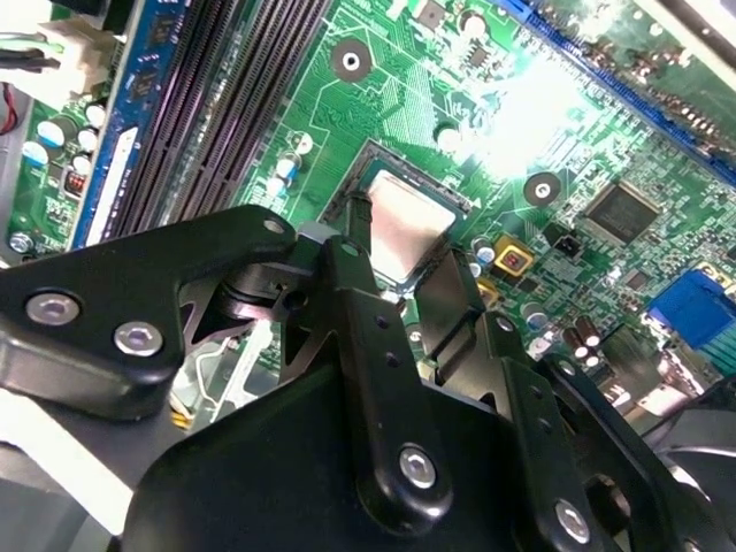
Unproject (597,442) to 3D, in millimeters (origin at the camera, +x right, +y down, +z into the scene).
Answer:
(54, 40, 106)

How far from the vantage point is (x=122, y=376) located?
6.0 cm

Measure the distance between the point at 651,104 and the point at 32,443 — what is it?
15.4cm

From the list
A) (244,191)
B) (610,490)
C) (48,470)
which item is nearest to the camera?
(48,470)

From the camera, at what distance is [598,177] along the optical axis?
152 mm

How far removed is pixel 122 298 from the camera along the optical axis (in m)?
0.071

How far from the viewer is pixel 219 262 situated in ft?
0.296

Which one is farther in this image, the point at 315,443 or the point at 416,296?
the point at 416,296

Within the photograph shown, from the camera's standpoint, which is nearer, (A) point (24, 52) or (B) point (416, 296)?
(A) point (24, 52)

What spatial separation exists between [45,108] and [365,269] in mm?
118

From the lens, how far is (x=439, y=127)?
145 millimetres

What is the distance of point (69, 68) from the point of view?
0.388 ft

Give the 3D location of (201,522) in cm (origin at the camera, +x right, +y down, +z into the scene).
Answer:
(-1.9, 2.8, 5.1)

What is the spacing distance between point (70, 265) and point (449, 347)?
0.096m

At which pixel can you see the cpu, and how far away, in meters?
(405, 222), 0.156 meters

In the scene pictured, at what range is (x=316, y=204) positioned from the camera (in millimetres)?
160

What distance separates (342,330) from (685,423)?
115 mm

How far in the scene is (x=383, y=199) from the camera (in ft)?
0.500
